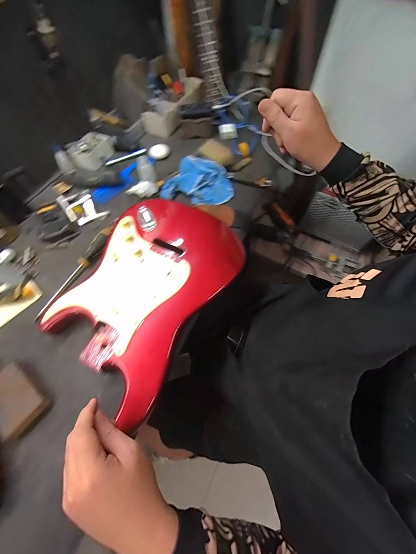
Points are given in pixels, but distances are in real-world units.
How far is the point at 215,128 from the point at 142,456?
2.930 feet

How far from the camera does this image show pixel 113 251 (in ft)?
1.533

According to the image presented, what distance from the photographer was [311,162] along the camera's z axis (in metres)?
0.373

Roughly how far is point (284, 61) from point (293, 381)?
1.106 meters

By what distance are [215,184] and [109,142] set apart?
0.370 meters

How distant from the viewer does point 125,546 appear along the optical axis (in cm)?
22.6

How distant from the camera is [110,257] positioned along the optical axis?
1.518ft

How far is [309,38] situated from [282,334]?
0.996 metres

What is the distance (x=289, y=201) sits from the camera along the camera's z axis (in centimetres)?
110.2

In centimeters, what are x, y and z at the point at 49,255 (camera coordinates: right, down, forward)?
(-38.3, -5.2, 52.2)

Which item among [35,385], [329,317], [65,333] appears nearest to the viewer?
[329,317]

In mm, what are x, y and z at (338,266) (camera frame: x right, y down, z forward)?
(535, -44, 886)

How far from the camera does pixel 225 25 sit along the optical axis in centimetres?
77.9

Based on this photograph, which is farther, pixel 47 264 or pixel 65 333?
pixel 47 264

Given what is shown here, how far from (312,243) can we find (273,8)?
2.660 ft

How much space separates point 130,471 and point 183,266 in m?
0.318

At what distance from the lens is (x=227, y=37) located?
31.91 inches

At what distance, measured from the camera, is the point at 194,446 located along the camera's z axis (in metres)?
0.528

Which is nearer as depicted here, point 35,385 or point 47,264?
point 35,385

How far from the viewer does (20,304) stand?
0.473 meters

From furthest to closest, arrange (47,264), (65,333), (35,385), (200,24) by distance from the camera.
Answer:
1. (200,24)
2. (47,264)
3. (65,333)
4. (35,385)

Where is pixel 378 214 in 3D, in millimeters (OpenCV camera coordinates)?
(303, -111, 384)

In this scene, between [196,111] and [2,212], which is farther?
[196,111]
